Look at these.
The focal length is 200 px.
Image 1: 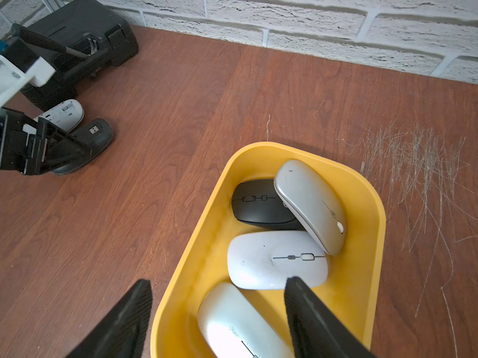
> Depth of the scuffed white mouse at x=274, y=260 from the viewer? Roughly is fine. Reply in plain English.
Looks like 228 mm.
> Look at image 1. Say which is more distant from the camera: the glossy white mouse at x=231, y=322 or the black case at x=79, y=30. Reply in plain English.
The black case is deeper.
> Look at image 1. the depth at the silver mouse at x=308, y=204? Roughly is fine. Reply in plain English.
Depth: 220 mm.
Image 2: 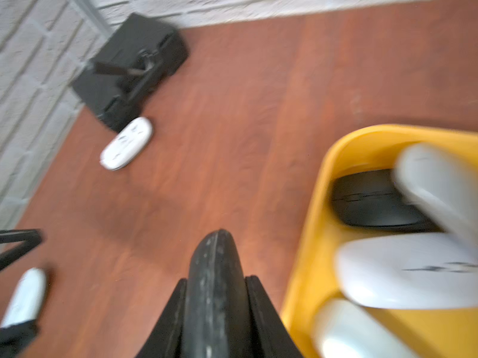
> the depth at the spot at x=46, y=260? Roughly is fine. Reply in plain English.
Close to 347 mm.
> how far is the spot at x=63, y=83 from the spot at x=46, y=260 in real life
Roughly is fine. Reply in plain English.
I'd say 447 mm.
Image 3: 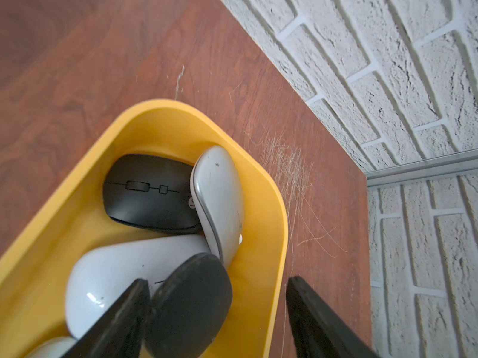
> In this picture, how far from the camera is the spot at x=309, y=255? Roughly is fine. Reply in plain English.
Approximately 324 mm.
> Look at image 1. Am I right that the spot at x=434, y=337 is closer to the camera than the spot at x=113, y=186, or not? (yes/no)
Yes.
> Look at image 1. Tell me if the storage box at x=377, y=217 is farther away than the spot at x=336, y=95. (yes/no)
No.
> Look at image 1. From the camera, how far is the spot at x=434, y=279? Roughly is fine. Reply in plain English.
Somewhere near 247 mm.
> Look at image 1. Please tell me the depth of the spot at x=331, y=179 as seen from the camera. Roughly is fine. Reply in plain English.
Around 247 mm.
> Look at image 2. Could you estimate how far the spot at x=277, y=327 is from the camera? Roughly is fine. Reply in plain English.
Close to 69 mm.
